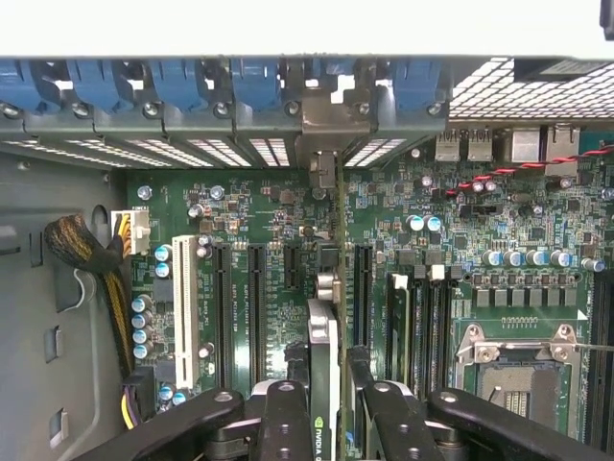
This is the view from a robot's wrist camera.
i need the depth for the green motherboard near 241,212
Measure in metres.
0.219 metres

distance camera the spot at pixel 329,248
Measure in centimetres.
16.4 centimetres

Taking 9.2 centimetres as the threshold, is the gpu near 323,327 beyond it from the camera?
yes

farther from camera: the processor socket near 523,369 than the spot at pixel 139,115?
yes

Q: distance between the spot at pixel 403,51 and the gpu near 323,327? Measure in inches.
4.0 inches

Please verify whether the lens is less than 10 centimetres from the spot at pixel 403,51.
yes

